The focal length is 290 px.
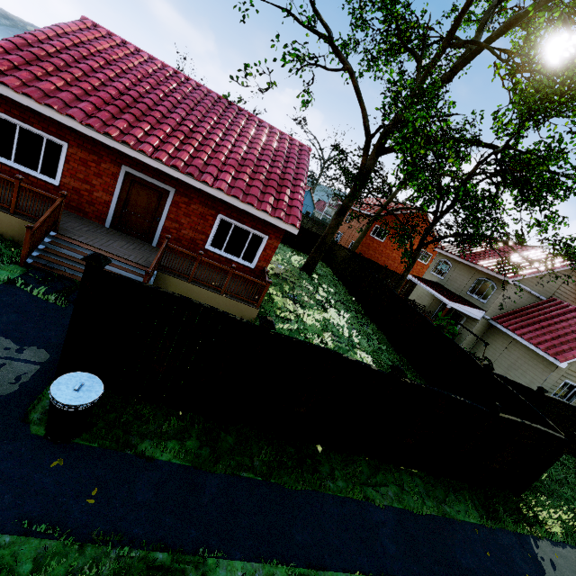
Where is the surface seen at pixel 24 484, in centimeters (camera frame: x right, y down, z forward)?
(-348, 260, 380)

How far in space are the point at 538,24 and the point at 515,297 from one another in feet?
54.0

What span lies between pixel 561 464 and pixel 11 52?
2474 cm

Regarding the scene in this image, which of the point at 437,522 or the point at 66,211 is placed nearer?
the point at 437,522

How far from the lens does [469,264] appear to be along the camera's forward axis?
23.2 metres

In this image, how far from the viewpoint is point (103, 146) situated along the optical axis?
9.27 metres

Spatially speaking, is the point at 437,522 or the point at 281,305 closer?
the point at 437,522

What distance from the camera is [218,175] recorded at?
32.7 ft

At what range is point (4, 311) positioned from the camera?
19.5ft

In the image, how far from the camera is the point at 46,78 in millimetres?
8742

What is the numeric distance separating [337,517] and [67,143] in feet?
40.9

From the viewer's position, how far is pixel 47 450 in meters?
4.26

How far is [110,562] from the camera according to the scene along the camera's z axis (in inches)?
140

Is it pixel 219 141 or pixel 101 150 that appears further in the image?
pixel 219 141

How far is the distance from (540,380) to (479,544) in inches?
605

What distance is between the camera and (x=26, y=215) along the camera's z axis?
26.3 ft

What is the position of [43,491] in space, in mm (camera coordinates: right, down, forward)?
(-3248, 2710, 3828)

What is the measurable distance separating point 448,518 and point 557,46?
18.6 meters

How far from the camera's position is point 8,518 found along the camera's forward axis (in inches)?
136

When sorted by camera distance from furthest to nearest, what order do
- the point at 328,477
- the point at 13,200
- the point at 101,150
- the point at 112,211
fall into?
the point at 112,211 > the point at 101,150 > the point at 13,200 > the point at 328,477

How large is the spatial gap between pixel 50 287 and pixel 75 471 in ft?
16.2

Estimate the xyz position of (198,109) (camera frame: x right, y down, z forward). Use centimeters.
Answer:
(-358, -715, 1152)

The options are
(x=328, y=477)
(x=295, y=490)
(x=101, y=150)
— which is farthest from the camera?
(x=101, y=150)
